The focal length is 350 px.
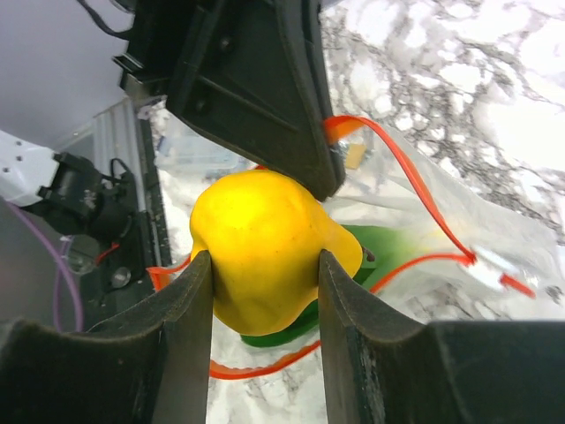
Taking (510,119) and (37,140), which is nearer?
(510,119)

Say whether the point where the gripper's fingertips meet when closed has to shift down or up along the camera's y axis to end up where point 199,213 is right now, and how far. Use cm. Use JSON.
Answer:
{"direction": "up", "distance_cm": 2.0}

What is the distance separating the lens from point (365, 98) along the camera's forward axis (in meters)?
0.48

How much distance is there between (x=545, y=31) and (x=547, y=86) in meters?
0.09

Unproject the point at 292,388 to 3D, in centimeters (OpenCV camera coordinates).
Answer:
(0.8, 17.9, 35.4)

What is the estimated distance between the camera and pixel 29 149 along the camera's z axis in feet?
1.27

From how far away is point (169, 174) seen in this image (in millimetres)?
550

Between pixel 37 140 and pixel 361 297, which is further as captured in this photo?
pixel 37 140

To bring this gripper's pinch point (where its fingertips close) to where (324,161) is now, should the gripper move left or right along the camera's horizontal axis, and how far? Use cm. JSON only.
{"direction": "right", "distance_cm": 2.4}

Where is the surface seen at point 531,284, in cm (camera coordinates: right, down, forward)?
(23.2, 6.7, 32.3)

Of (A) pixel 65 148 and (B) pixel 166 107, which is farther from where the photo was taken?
(A) pixel 65 148

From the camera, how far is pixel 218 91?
0.15 metres

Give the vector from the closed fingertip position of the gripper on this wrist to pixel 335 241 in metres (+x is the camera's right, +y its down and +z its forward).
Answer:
(0.030, -0.006, 0.017)

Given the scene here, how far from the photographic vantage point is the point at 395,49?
1.655 ft

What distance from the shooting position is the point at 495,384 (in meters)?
0.03

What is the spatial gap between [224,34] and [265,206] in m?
0.07

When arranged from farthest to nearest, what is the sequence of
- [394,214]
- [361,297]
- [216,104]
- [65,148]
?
[65,148] → [394,214] → [216,104] → [361,297]

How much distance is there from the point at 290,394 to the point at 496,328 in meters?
0.36

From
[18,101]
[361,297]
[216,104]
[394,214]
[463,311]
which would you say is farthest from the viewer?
[18,101]

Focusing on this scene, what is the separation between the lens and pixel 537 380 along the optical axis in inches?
1.21

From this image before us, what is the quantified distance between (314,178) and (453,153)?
0.31 metres

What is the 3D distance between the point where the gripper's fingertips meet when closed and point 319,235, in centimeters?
2.3

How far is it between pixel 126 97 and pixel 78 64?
101 millimetres

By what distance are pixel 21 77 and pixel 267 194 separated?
2.199ft

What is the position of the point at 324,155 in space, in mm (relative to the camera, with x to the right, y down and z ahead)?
(18, -26, 157)

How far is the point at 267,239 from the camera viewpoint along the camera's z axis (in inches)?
5.27

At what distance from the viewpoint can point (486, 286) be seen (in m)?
0.34
